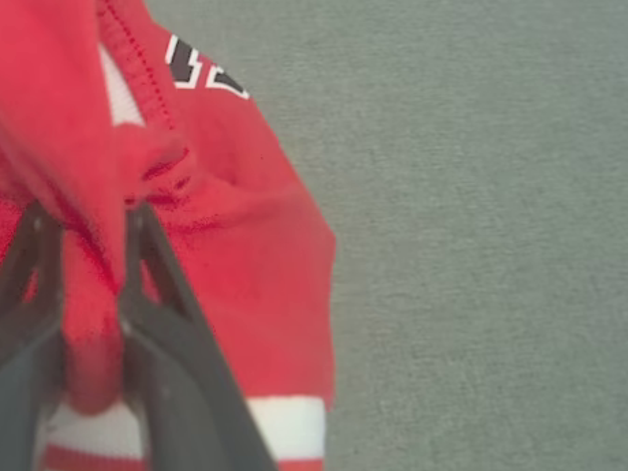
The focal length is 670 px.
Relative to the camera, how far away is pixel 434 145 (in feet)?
1.222

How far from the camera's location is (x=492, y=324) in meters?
0.346

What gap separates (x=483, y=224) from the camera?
14.38 inches

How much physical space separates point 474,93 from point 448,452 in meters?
0.190

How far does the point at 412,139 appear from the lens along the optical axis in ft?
1.208

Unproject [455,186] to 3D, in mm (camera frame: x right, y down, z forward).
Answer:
(67, -25, 368)

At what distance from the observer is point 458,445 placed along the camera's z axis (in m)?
0.318

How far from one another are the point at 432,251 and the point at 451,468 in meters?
0.095

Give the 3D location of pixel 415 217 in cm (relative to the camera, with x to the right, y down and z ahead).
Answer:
(4.6, -0.9, 35.0)

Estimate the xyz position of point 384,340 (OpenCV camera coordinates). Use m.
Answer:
(0.028, 0.045, 0.318)

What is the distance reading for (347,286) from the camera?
0.319 metres

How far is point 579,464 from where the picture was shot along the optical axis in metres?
0.345

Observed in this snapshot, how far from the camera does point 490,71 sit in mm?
409

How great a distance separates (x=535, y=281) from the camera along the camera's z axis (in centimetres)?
36.6
